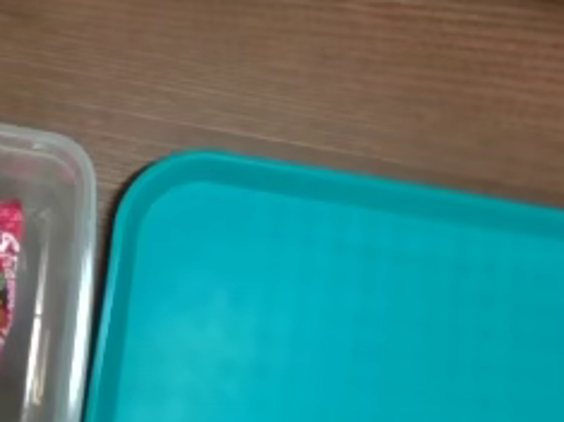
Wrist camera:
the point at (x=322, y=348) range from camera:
43 centimeters
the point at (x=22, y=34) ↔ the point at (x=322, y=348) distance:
23 centimeters
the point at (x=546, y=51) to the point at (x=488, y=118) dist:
6 centimeters
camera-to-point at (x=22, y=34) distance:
41 centimeters
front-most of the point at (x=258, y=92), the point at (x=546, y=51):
the point at (x=258, y=92)
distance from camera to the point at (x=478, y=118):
49 centimeters
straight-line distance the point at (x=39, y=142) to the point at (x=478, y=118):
29 centimeters
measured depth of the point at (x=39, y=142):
29 centimeters
